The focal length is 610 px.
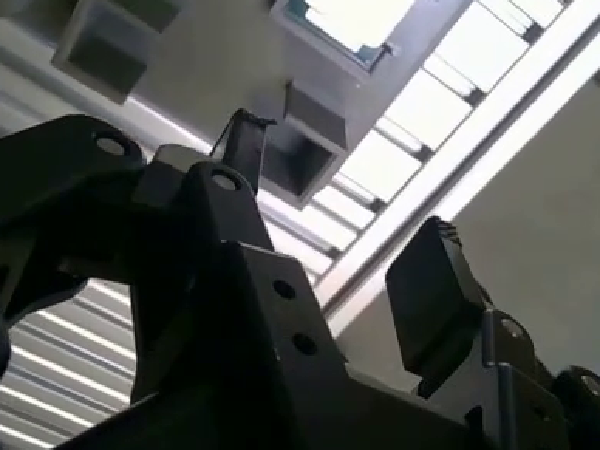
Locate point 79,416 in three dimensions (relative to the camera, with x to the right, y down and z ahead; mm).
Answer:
(-156, 136, 438)

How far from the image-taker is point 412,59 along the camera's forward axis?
28.8cm

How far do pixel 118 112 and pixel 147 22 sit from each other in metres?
0.075

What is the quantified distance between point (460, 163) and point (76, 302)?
9.64 inches

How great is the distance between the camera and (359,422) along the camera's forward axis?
7.2 cm

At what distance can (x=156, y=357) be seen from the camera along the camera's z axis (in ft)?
0.316

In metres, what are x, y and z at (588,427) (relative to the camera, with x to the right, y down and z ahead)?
(0.048, 0.034, 0.101)

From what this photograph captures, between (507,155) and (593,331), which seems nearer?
(507,155)

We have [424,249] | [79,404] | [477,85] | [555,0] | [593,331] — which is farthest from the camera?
[593,331]

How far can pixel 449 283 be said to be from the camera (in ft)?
0.424

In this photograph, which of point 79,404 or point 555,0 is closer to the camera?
point 555,0

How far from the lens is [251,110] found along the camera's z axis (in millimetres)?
304

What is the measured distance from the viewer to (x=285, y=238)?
1.162ft

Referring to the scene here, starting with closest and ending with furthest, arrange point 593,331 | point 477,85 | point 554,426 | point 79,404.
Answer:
point 554,426
point 477,85
point 79,404
point 593,331

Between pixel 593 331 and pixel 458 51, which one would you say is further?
pixel 593 331

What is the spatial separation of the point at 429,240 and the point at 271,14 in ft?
0.528

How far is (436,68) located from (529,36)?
46 mm

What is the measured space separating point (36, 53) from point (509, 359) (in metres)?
0.273

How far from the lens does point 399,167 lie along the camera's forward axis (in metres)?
0.328

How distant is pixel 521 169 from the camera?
1.245 metres

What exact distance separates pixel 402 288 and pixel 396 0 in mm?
160

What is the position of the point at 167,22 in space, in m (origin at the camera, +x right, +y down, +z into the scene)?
(-0.058, -0.089, 0.269)

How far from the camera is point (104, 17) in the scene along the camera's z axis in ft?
0.910
